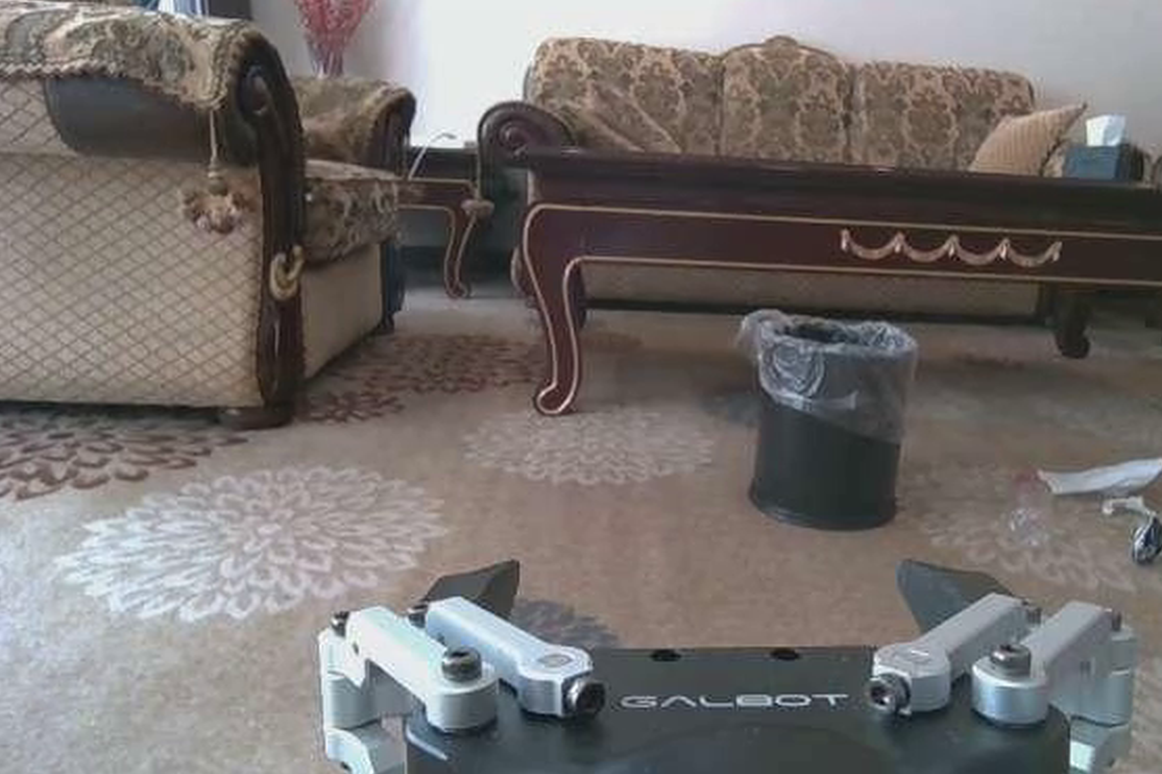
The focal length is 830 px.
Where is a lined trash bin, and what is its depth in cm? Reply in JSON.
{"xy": [835, 378], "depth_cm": 111.4}
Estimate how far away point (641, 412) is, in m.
1.671
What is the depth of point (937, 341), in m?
2.597
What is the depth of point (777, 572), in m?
1.037
